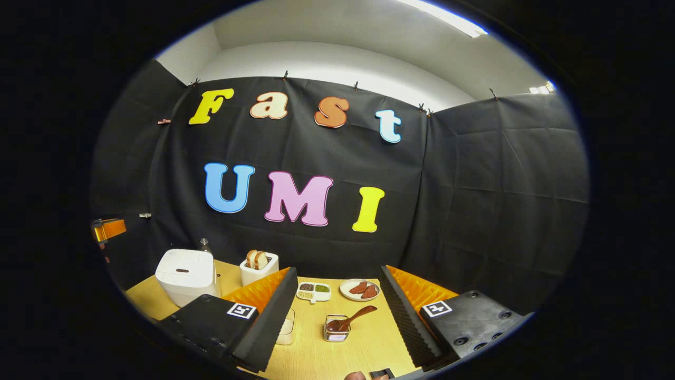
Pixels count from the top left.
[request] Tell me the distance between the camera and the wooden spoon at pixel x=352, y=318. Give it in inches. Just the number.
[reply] 15.0
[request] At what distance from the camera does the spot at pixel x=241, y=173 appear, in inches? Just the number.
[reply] 33.9
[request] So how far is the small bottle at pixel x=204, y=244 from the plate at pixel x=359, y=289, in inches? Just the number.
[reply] 30.9
